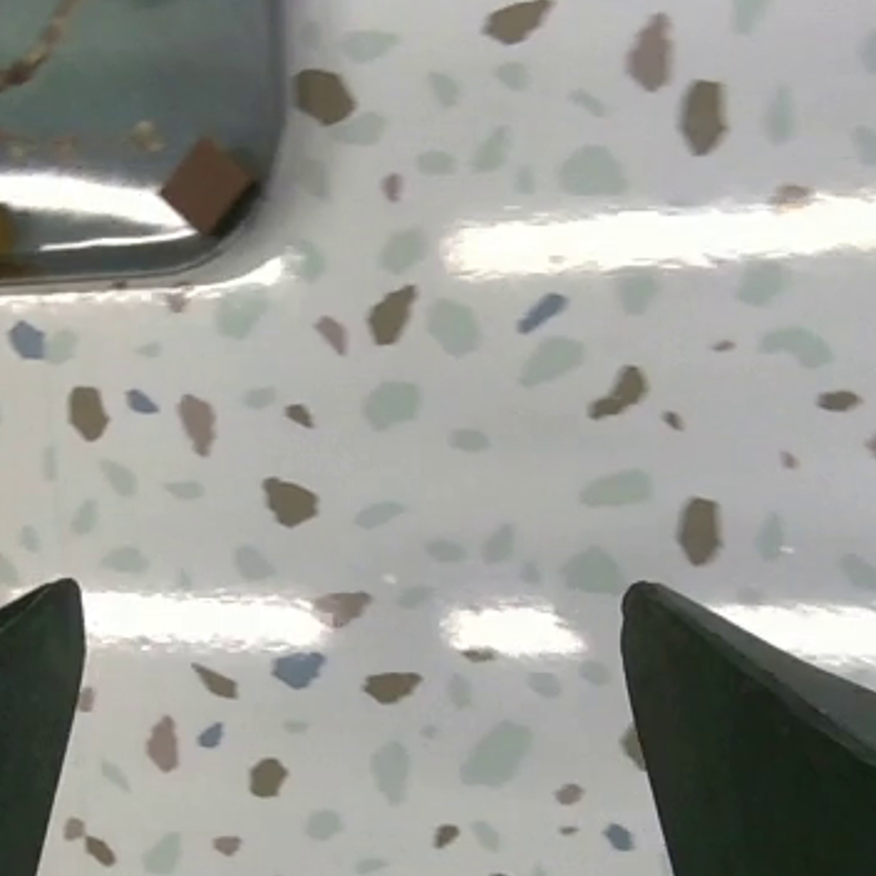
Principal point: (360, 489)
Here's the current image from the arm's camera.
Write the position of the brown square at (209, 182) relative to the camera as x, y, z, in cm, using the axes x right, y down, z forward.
(-4.5, -9.1, 29.1)
